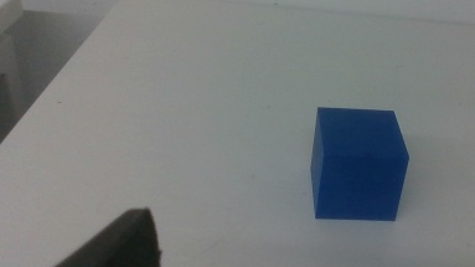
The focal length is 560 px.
How far is the blue cube from the end effector fingertips in cm? No need to be exact. Tell me briefly. Roughly 20 centimetres.
